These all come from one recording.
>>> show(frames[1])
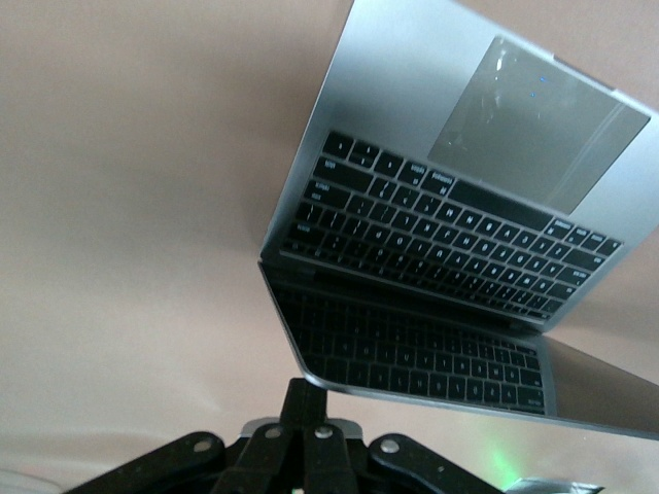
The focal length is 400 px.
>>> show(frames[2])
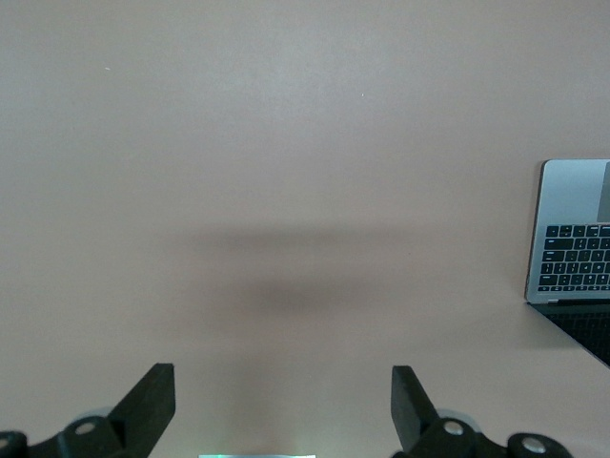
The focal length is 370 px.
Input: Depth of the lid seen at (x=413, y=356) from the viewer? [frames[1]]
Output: 9 inches
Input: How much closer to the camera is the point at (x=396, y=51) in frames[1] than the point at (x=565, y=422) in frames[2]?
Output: 14 inches
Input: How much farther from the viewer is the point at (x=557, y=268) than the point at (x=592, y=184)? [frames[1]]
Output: 2 inches
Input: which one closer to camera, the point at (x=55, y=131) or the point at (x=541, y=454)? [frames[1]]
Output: The point at (x=55, y=131)
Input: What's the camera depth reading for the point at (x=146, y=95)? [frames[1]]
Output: 9 inches
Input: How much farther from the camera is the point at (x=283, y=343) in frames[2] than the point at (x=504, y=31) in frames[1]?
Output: 13 inches
